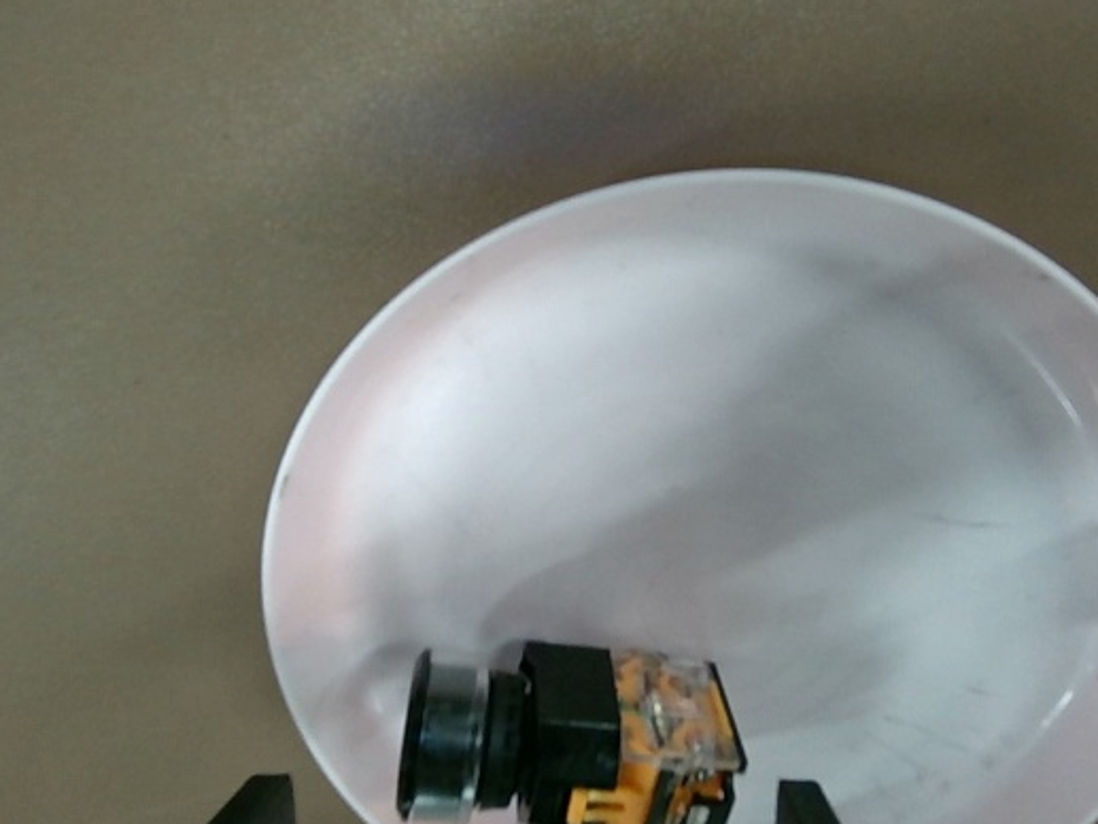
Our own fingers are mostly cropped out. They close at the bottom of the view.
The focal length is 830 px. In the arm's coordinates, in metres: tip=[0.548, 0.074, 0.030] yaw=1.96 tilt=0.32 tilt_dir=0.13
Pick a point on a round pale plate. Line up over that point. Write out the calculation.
Round pale plate: pixel (797, 430)
Going straight down, the gripper lands at: (543, 801)
Gap right in the image ~ 0.048 m
Gap up in the image ~ 0.068 m
Image right, in the arm's axes = (cos(yaw), sin(yaw)) = (cos(1.96), sin(1.96)) = (-0.379, 0.925)
Image up, in the arm's axes = (-sin(yaw), cos(yaw)) = (-0.925, -0.379)
Move = gap right * image right + gap up * image up = 0.048 * (-0.379, 0.925) + 0.068 * (-0.925, -0.379) = (-0.081, 0.019) m
New position = tip + move = (0.548, 0.074) + (-0.081, 0.019) = (0.467, 0.093) m
Length of the move = sqrt((-0.081)**2 + 0.019**2) = 0.083 m
Already lined up (within 0.02 m)? 0.083 >= 0.02, so no
